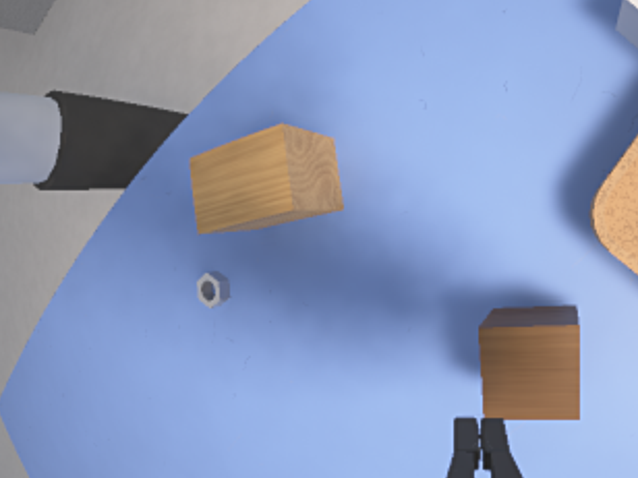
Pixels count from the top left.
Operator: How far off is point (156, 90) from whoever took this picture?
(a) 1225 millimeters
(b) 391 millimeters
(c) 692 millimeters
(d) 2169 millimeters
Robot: a
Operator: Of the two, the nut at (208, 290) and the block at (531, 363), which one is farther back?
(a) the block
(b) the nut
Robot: b
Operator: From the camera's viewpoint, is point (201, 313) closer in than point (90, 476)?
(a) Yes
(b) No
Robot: a
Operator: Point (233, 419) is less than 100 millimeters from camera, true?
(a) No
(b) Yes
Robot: a
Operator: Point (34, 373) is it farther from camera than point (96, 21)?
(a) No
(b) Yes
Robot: a
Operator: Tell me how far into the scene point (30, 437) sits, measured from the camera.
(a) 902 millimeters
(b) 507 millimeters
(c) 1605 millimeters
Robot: b
